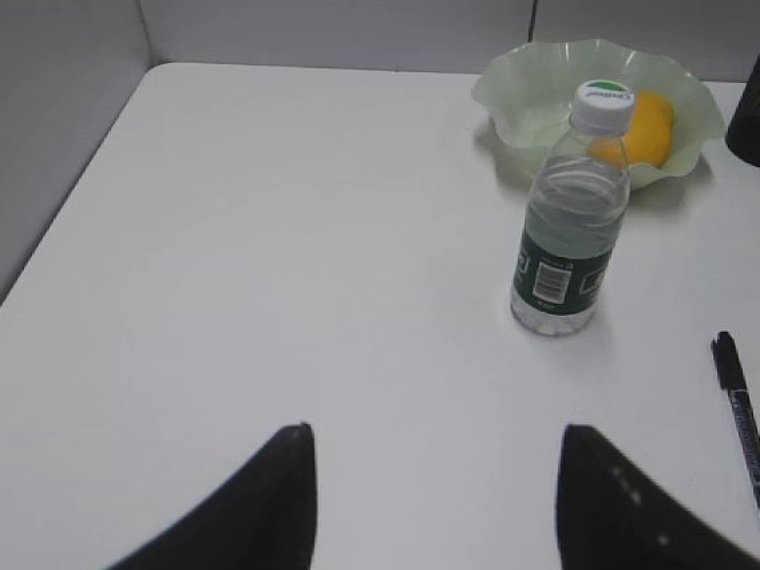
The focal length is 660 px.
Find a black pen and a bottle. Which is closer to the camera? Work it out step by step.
Black pen: pixel (731, 375), depth ≈ 43.1 cm
Bottle: pixel (578, 193), depth ≈ 37.6 cm
Comparison: 37.6 < 43.1
Closer to the camera: bottle
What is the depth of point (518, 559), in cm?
35.2
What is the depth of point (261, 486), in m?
0.093
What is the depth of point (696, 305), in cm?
48.1
